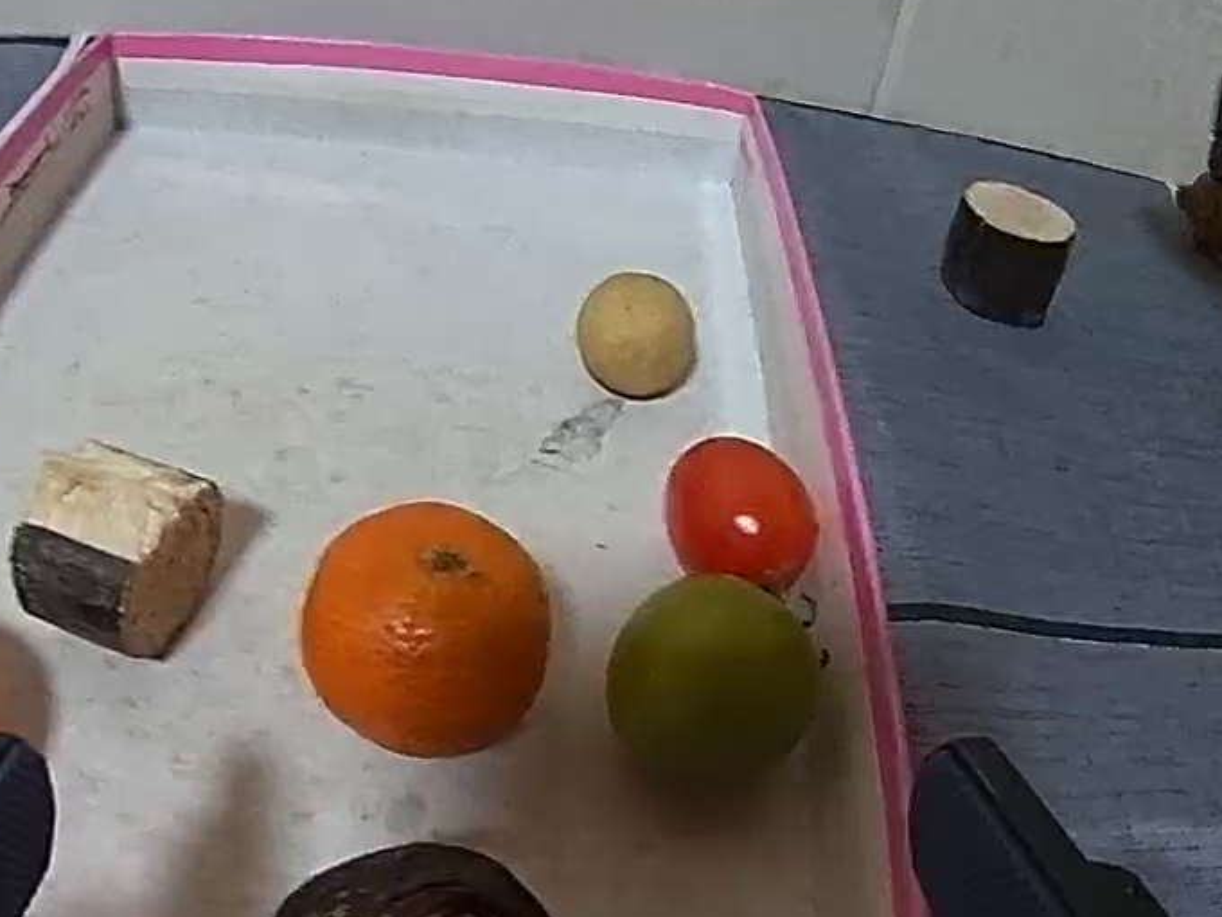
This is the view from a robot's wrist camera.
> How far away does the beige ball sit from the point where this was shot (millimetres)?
Around 225 mm.
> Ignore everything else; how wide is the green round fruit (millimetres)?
32 mm
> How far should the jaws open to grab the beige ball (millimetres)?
Just about 25 mm.
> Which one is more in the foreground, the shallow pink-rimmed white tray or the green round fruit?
The green round fruit is nearer.
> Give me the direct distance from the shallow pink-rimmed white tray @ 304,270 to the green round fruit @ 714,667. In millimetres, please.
Close to 150 mm.
